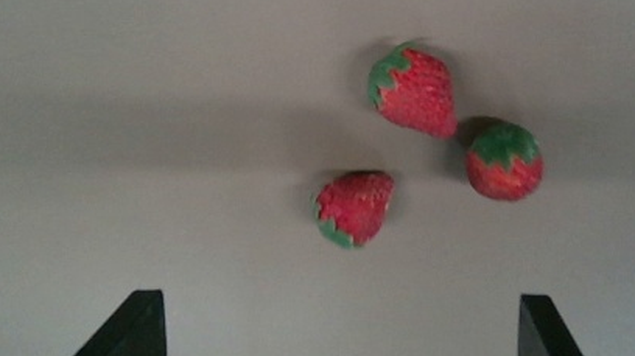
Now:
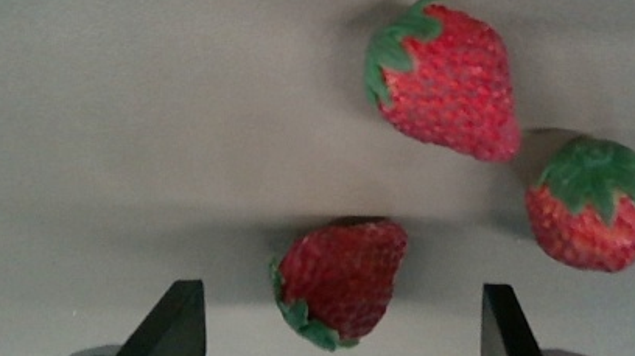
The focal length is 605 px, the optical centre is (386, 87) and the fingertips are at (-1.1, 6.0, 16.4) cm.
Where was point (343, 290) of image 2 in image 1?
[355, 213]
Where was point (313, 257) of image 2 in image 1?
[337, 194]
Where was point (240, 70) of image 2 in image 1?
[293, 83]
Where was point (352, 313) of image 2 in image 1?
[361, 227]
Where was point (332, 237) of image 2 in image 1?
[348, 182]
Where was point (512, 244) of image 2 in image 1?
[456, 184]
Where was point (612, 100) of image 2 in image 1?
[517, 99]
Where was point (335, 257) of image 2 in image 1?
[350, 195]
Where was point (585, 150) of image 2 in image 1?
[497, 130]
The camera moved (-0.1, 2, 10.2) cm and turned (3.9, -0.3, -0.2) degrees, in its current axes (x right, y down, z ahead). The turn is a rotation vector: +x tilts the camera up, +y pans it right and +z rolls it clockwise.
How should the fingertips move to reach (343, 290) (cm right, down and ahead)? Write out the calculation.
Match in image 1: (355, 213)
Lens distortion: small
Corrected for the turn = (355, 213) rotated by (-3.9, 0.3, 0.2) degrees = (357, 257)
Parallax in y = 257 - 290 = -33 px
Pixels from centre = 257 - 87 = 170 px
Depth = (focal length · move down - pixels from centre · move ahead) / parallax = (605 · 2 - 170 · 10.2) / (-33) = (1210 - 1734) / (-33) = -524 / (-33) = 15.9 cm
Right of the camera = (x - centre x) · depth / focal length = (343 - 386) · 15.9 / 605 = -1.1 cm
Down from the camera = (y - centre y) · depth / focal length = (290 - 87) · 15.9 / 605 = 5.3 cm
From the fingertips = (right, down, depth) - fingertips = (-1.1, 5.3, 15.9) - (-1.1, 6.0, 16.4) = (0.0, -0.7, -0.5) cm
If I closed now, would that point be between the fingertips? yes
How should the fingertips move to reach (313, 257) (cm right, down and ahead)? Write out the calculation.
Match in image 1: (337, 194)
Lens distortion: small
Corrected for the turn = (337, 194) rotated by (-3.9, 0.3, 0.2) degrees = (339, 237)
Parallax in x = 339 - 313 = 26 px
Pixels from centre = 339 - 386 = -47 px
Depth = (focal length · move right - pixels from centre · move ahead) / parallax = (605 · (-0.1) - (-47) · 10.2) / 26 = (-60.5 - (-479.4)) / 26 = 418.9 / 26 = 16.1 cm
Right of the camera = (x - centre x) · depth / focal length = (313 - 386) · 16.1 / 605 = -1.9 cm
Down from the camera = (y - centre y) · depth / focal length = (257 - 87) · 16.1 / 605 = 4.5 cm
From the fingertips = (right, down, depth) - fingertips = (-1.9, 4.5, 16.1) - (-1.1, 6.0, 16.4) = (-0.8, -1.5, -0.3) cm
If I closed now, would that point be between the fingertips? maybe
